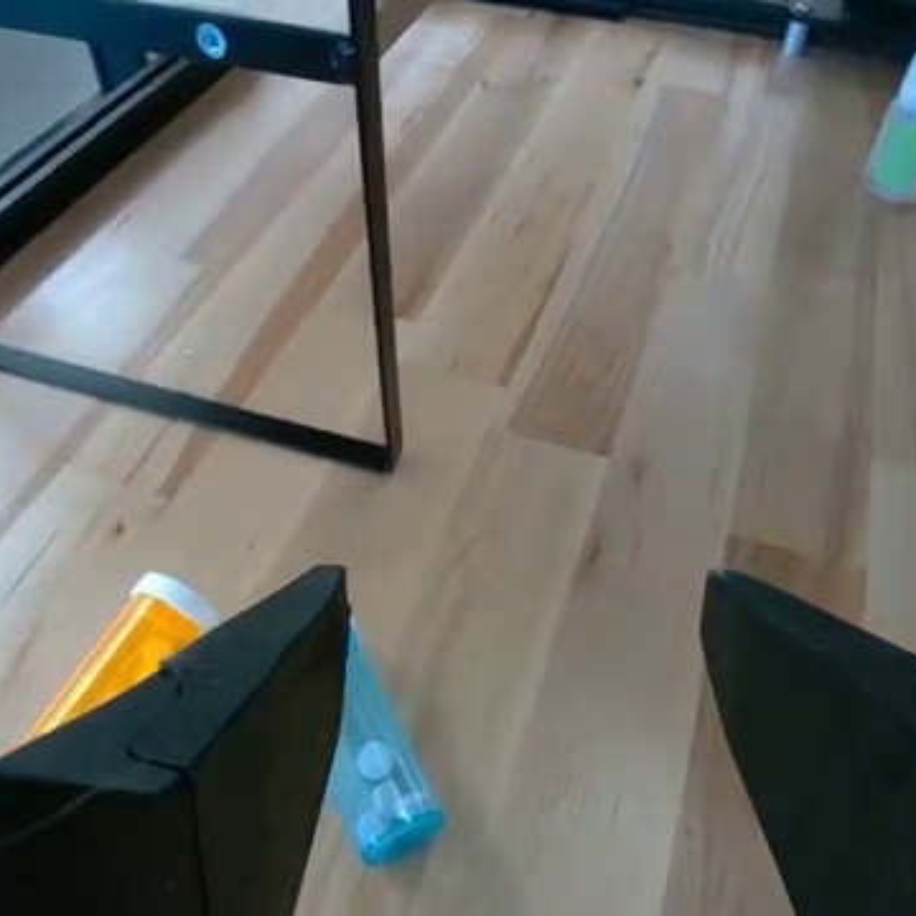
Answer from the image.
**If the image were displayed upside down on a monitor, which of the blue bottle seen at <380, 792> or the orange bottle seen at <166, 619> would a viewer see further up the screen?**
the blue bottle

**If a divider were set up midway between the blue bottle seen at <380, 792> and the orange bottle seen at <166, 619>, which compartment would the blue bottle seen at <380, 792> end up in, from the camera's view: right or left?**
right

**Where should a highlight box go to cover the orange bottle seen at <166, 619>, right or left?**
left

